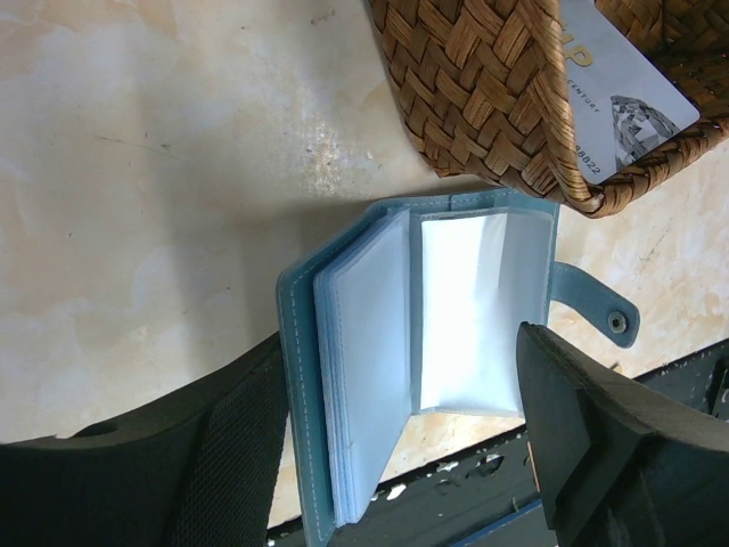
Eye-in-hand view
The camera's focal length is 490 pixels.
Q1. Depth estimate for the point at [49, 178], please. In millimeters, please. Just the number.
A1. 139

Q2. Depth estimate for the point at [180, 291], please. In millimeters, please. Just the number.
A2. 164

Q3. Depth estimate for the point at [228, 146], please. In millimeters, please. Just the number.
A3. 156

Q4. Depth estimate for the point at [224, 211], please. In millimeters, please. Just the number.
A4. 162

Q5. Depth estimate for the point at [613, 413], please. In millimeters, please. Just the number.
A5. 80

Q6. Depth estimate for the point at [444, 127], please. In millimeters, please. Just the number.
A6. 158

